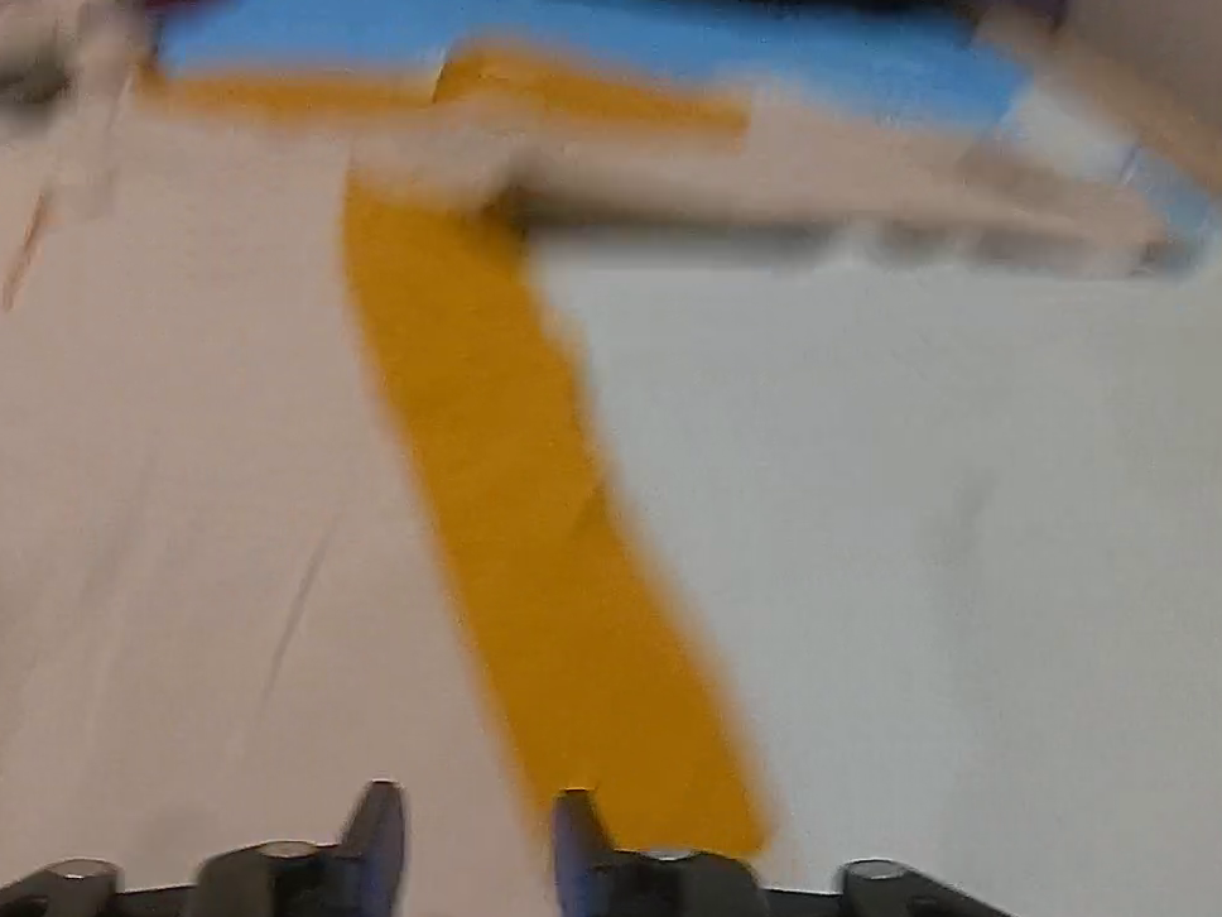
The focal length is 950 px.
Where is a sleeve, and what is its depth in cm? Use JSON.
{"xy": [842, 182], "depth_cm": 48.4}
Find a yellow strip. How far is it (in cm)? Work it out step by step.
Location: (539, 523)
Edge pixels: (442, 566), (608, 494)
Apparent size = sqrt((608 - 442)**2 + (566 - 494)**2) = 181 px
True size ~ 5.7 cm
Depth = focal length * true size / apparent size = 950 * 5.7 / 181 = 29.9 cm
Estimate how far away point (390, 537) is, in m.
0.295
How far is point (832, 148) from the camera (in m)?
0.523
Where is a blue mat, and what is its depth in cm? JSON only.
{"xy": [615, 30], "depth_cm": 70.5}
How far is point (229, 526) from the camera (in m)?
0.300
